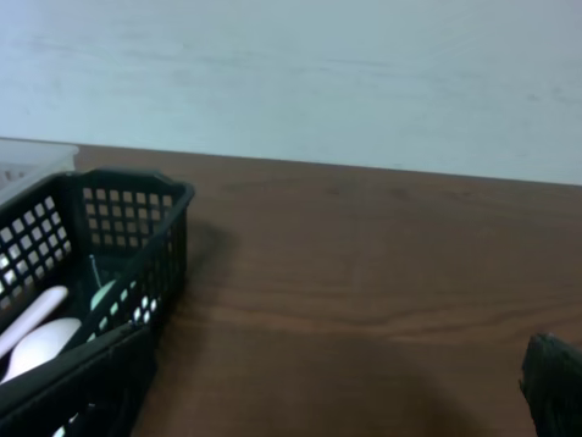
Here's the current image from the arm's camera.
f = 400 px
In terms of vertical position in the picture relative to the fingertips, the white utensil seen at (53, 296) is further up.
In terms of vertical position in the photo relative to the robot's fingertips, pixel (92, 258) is further up.
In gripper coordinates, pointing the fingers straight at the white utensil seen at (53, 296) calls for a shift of 23.0cm to the left and 12.0cm down.
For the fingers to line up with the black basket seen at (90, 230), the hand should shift 22.6cm to the left.
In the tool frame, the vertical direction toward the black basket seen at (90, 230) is down.
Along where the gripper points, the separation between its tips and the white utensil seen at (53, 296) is 18.8cm.
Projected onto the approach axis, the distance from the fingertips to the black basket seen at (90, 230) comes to 24.9cm.
